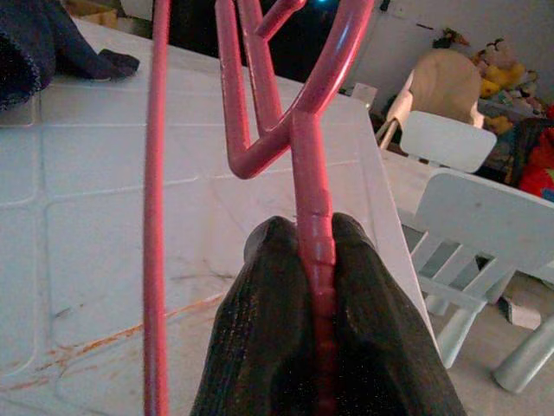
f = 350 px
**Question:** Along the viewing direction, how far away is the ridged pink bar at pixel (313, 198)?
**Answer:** Roughly 7.5 centimeters.

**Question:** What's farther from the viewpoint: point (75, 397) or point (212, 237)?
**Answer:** Point (212, 237).

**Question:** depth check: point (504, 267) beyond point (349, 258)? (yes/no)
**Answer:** Yes.

